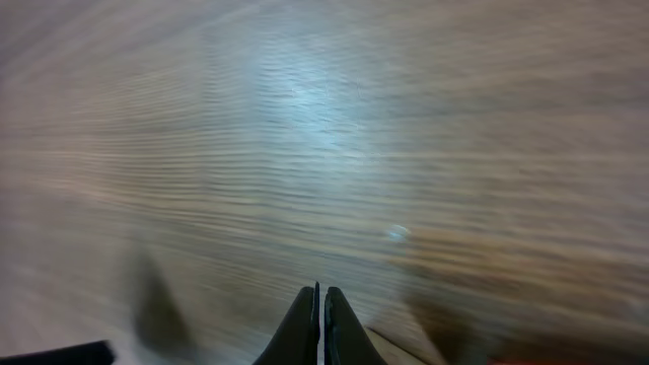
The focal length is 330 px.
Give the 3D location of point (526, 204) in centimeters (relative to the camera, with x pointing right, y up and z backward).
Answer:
(6.1, -0.7, -9.7)

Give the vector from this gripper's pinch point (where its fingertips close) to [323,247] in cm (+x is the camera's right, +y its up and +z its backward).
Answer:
(0.1, 0.8, -4.0)

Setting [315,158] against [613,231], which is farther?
[315,158]

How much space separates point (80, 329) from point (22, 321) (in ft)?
0.413

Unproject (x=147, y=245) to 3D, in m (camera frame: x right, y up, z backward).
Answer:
(-0.107, -0.040, -0.202)

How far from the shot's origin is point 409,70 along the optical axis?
0.114 m

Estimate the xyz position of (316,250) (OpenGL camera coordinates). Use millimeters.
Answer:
(-2, -29, -136)

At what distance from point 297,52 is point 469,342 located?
0.412 feet

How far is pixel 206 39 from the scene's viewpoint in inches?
6.59

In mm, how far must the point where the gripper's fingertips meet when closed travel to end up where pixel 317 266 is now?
42

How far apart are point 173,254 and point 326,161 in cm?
11.4

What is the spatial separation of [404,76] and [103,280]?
244mm

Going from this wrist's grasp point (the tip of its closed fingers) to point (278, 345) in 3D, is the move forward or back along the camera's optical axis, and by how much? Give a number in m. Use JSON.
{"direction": "back", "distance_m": 0.033}

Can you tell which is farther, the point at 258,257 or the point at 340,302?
the point at 258,257

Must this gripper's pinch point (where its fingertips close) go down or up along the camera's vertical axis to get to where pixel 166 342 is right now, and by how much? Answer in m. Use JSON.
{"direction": "down", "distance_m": 0.062}

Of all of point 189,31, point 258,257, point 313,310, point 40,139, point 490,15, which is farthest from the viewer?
point 40,139

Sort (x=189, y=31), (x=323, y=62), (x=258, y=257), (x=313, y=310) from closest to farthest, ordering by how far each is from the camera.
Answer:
(x=313, y=310) → (x=323, y=62) → (x=258, y=257) → (x=189, y=31)

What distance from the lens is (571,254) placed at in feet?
0.300

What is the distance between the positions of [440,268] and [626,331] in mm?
48

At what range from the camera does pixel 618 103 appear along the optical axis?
85 mm

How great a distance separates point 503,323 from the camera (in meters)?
0.101

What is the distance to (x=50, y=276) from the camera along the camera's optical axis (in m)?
0.283

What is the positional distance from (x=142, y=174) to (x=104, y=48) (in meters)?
0.095

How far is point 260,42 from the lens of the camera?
0.149 metres

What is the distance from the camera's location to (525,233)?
0.097m

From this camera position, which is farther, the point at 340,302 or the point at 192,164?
the point at 192,164

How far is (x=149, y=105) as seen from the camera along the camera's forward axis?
0.641 ft
